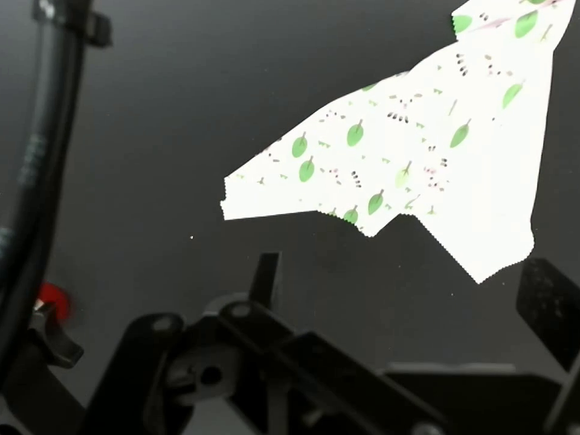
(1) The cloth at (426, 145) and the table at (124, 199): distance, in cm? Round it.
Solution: 26 cm
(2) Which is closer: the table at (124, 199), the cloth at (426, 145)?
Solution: the cloth
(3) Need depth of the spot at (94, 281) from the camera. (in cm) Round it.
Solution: 45 cm
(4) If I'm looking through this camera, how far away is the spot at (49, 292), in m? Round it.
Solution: 0.45 m
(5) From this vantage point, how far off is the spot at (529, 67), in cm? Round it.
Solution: 30 cm
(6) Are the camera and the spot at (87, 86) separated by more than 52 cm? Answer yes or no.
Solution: no
